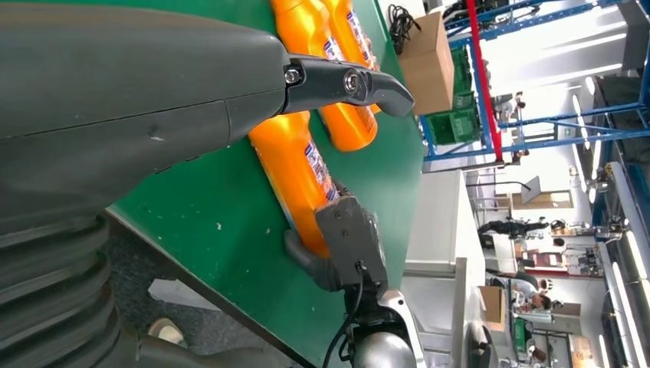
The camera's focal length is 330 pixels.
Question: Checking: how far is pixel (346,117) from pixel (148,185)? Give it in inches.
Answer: ~13.0 inches

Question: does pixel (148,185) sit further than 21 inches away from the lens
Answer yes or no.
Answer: No

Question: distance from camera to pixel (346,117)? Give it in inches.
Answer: Estimated at 21.6 inches.

